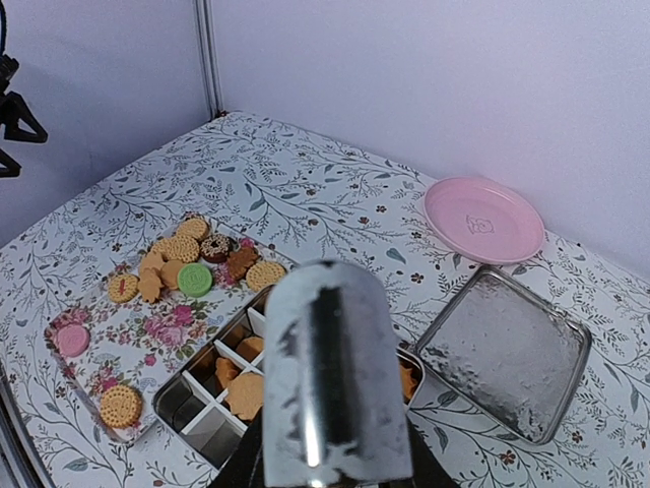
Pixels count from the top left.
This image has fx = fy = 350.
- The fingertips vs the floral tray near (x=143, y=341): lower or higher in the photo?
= lower
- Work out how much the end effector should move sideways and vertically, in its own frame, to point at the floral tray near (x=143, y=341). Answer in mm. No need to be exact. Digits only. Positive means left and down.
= (+210, +164)
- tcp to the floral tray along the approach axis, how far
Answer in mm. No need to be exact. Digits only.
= 206
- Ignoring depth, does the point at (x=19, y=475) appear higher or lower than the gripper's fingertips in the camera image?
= lower
